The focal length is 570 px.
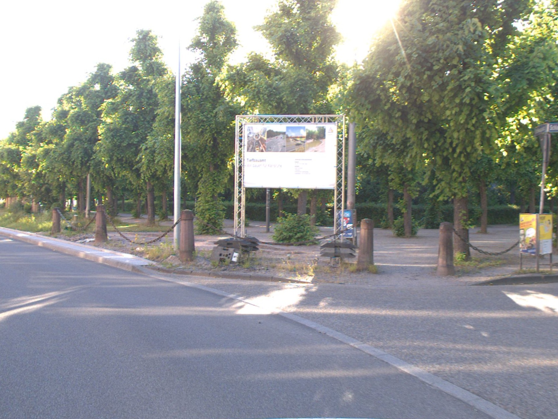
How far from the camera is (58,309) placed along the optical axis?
8827 millimetres

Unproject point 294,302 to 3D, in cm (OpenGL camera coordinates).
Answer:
(25, -140, -906)

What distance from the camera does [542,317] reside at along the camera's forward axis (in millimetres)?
7884

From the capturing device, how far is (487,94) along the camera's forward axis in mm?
12822

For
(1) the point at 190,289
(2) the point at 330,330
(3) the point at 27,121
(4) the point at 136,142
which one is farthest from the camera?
(3) the point at 27,121

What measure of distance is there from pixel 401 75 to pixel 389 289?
517 centimetres

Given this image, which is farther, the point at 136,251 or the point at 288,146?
the point at 136,251

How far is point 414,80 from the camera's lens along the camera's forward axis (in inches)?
503

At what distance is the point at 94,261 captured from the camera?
52.7 feet

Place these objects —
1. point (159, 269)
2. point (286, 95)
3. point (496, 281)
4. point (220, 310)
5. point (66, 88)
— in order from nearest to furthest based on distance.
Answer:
point (220, 310)
point (496, 281)
point (159, 269)
point (286, 95)
point (66, 88)

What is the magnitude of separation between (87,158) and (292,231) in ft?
63.8

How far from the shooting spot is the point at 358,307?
862cm

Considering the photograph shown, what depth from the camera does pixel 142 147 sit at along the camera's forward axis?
99.7 feet

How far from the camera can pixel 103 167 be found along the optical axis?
35043 mm

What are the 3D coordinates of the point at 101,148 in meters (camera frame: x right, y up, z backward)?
(-9.12, 3.00, -29.72)

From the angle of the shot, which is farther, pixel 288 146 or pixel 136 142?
pixel 136 142

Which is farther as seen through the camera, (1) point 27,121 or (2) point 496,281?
(1) point 27,121

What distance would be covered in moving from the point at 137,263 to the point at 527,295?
8.78 m

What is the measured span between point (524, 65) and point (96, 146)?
2814cm

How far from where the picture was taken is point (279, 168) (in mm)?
14239

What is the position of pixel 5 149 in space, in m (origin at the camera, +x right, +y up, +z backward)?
(-34.54, 7.23, -73.20)

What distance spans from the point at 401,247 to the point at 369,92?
693 cm

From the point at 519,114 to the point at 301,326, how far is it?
30.5 feet
